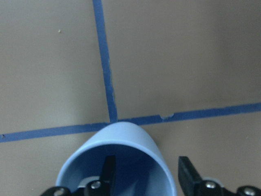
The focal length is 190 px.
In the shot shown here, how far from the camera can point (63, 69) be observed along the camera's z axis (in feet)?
0.715

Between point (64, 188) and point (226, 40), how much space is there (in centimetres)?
20.8

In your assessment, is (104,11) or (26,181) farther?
(26,181)

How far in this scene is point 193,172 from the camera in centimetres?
12.8

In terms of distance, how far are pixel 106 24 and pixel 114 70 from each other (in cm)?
5.1

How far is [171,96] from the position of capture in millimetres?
216

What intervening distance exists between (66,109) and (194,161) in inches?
6.43

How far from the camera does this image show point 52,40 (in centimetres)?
21.5

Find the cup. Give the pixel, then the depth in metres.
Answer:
(118, 161), 0.226 metres

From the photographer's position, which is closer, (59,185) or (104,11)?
(59,185)

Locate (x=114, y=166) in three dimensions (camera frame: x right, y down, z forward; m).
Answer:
(-0.013, 0.051, 0.144)

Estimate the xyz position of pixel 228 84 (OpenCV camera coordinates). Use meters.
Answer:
(0.109, -0.016, 0.212)

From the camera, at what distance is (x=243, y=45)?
0.207m

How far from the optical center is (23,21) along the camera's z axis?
0.214 m

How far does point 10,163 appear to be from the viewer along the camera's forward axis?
233mm

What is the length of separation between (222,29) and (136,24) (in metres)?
0.095

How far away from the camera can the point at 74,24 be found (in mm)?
212

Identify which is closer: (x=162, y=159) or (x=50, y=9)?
(x=162, y=159)
